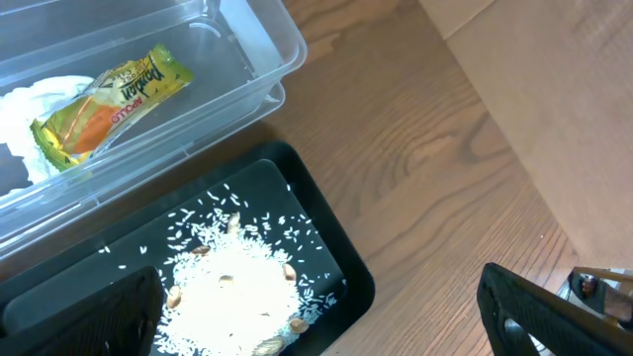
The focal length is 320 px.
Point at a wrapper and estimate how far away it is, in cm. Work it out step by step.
Pixel: (110, 99)
Endpoints: (42, 151), (176, 60)
Size in the image = sqrt((176 - 42)**2 + (151 - 60)**2) = 162 px
True size ~ 13.2 cm
Depth = focal length * true size / size in the image = 320 * 13.2 / 162 = 26.1 cm
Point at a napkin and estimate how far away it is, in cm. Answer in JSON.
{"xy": [30, 110], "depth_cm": 24.0}
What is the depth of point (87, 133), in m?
0.248
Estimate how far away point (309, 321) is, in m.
0.316
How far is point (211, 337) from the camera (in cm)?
28.2
